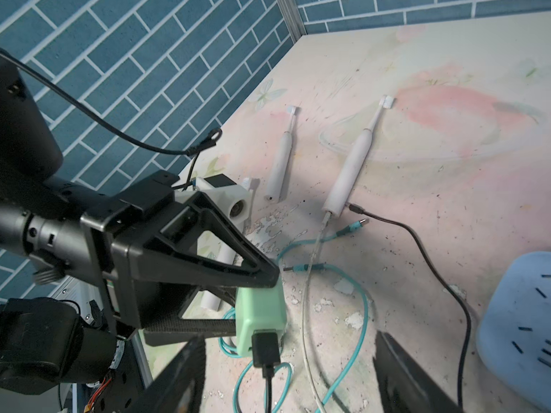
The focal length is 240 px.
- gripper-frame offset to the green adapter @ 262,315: 1.3 cm to the left, then 2.7 cm down, then 3.6 cm forward
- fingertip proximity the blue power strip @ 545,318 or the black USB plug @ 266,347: The black USB plug
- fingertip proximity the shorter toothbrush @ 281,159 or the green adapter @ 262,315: The green adapter
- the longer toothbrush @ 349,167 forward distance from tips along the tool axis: 25.6 cm
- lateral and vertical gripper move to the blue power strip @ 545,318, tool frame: 18.6 cm to the right, then 5.5 cm down
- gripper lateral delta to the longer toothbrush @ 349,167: 8.7 cm to the right
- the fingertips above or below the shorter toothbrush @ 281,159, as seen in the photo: Below
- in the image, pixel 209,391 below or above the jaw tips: Below
